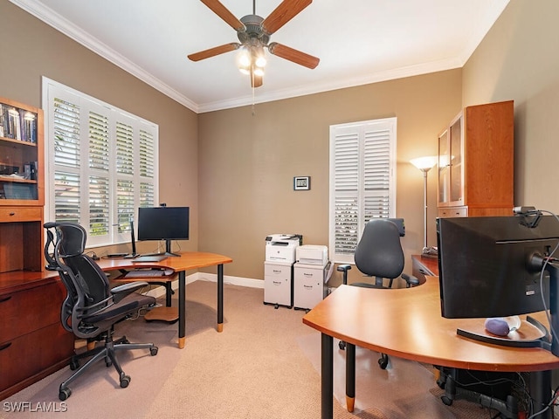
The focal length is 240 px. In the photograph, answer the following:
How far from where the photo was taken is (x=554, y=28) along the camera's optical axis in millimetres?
1498

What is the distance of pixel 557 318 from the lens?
0.88 metres

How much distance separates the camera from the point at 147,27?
2475 millimetres

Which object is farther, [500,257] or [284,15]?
[284,15]

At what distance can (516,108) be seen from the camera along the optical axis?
189cm

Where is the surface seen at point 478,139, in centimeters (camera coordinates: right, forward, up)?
(158, 195, 56)

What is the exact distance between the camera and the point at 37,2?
7.17 ft

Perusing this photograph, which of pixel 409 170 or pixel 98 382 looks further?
pixel 409 170

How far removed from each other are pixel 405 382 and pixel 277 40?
344 centimetres

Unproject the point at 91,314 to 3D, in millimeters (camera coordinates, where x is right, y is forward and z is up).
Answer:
(-1356, 1763, -758)

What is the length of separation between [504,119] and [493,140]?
164mm

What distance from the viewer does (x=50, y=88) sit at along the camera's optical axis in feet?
7.82

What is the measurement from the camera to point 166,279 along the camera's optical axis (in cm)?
234

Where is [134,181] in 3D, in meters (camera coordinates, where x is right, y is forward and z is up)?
(-1.97, 3.31, 0.38)

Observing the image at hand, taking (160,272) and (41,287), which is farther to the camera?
(160,272)

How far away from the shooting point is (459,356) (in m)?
0.85

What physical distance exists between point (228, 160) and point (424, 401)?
387cm

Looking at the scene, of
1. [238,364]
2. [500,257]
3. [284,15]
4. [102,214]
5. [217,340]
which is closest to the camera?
[500,257]

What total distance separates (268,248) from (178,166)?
2.05 metres

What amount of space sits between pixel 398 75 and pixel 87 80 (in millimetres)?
3749

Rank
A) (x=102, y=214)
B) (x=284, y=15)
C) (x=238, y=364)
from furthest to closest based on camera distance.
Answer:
(x=102, y=214)
(x=238, y=364)
(x=284, y=15)

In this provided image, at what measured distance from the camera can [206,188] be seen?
4426 millimetres

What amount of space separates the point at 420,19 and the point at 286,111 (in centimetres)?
197
